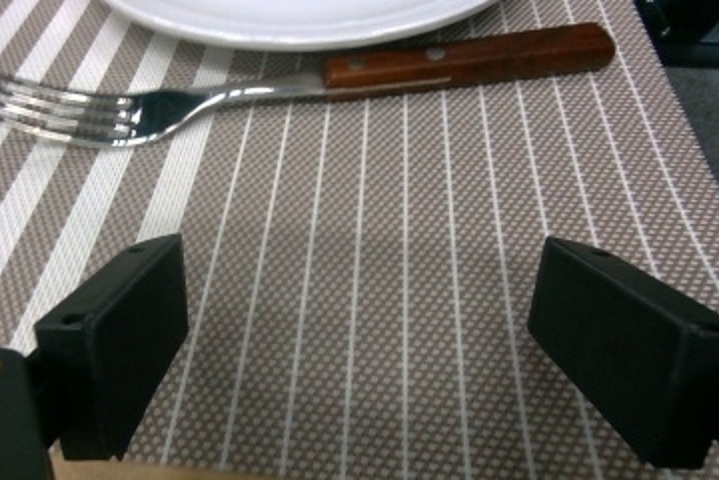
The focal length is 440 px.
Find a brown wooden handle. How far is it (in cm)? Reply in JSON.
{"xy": [572, 49], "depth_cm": 14.1}
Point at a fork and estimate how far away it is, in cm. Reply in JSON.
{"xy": [86, 119], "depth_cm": 14.4}
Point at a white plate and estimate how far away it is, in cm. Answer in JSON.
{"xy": [290, 25], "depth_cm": 14.3}
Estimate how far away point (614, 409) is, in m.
0.069
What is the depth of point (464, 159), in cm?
13.1
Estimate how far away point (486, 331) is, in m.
0.104
